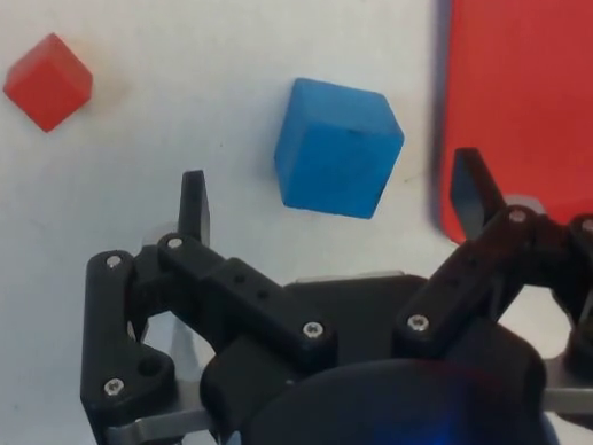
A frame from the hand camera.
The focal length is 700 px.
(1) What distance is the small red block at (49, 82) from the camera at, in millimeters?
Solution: It's roughly 330 millimeters from the lens.
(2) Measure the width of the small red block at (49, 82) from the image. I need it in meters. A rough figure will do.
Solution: Just about 0.04 meters.
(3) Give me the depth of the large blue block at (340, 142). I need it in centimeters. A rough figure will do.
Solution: Estimated at 33 centimeters.
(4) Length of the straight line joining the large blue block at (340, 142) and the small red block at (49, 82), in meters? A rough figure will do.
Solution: Straight line: 0.14 meters.
